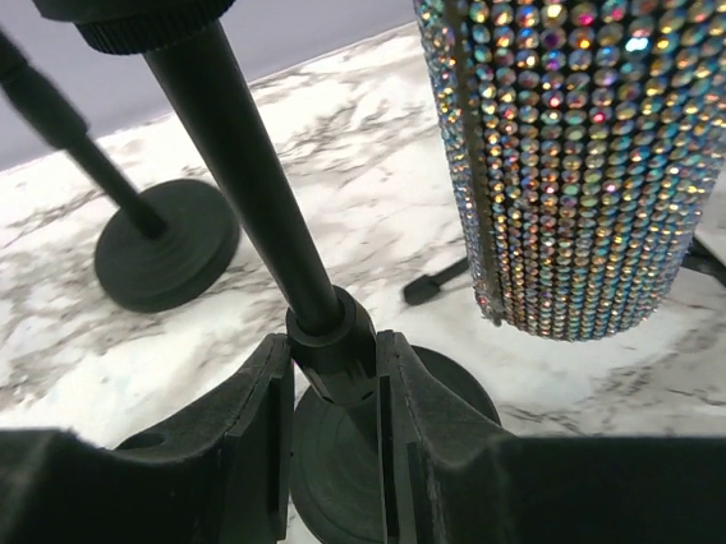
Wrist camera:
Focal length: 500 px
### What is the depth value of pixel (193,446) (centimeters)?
Roughly 7.0 cm.

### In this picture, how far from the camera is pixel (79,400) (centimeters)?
Roughly 31.3 cm.

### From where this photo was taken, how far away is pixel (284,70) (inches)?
The camera is 17.9 in from pixel (284,70).

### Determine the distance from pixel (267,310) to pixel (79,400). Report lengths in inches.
Estimated: 5.2 in.

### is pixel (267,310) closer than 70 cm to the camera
yes

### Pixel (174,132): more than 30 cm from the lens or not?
yes

